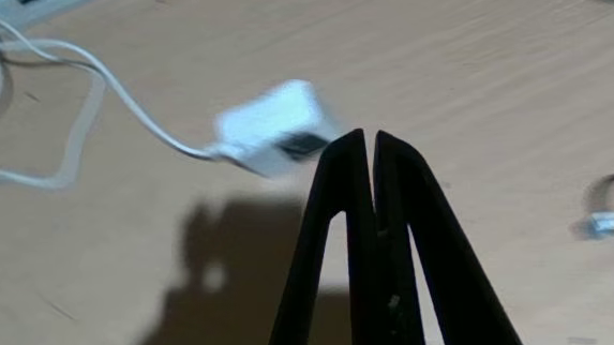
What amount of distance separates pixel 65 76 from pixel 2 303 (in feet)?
0.513

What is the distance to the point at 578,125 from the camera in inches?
17.48

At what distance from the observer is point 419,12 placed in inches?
19.11

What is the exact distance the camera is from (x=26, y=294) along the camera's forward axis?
1.334ft

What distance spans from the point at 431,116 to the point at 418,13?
8.1 centimetres

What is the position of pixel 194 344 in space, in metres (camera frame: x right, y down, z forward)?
(-0.064, 0.097, 0.391)

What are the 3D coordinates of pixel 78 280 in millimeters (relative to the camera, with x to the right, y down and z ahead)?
(-135, 64, 409)

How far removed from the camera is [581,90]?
0.454 metres

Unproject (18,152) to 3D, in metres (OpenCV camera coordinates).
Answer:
(-0.185, -0.013, 0.446)

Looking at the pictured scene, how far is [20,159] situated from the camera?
44.3 cm

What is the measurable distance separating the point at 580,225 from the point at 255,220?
7.70 inches

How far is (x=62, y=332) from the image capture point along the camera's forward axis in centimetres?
39.7

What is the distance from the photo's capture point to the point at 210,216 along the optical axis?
1.385 ft

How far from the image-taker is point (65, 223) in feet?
1.392

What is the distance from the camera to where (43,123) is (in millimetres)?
454

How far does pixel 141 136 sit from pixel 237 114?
0.227 feet

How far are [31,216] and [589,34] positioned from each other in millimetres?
385

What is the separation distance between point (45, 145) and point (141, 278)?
114 millimetres
